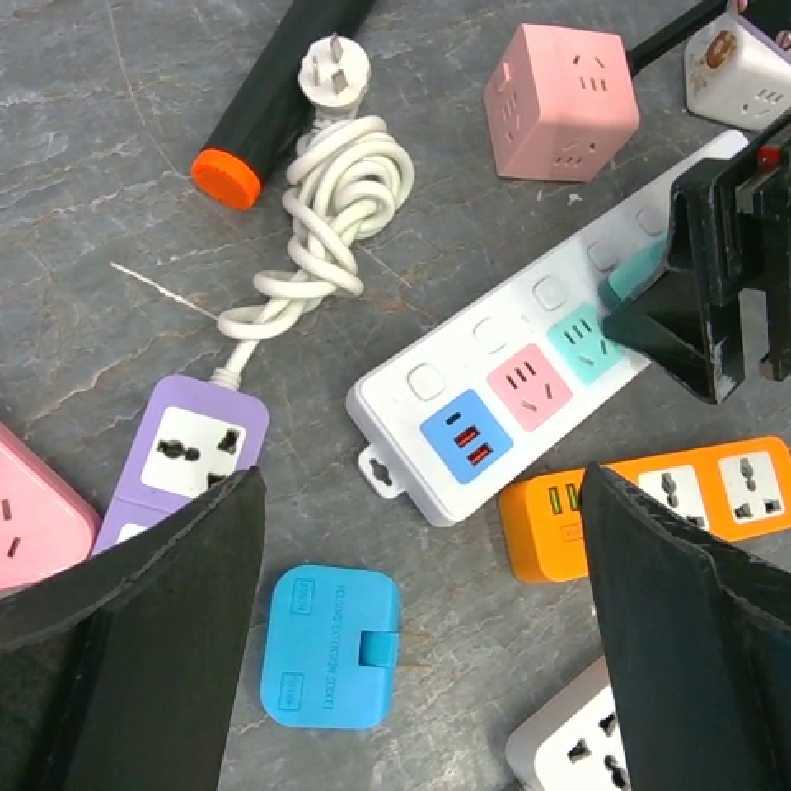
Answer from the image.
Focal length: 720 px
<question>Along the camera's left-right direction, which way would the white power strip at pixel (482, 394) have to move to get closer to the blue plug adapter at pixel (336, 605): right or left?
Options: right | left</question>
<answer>left</answer>
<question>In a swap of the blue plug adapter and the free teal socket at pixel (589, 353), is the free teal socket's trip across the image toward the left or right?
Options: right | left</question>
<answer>left</answer>
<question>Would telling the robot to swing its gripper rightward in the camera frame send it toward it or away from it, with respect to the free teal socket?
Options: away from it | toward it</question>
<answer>toward it</answer>
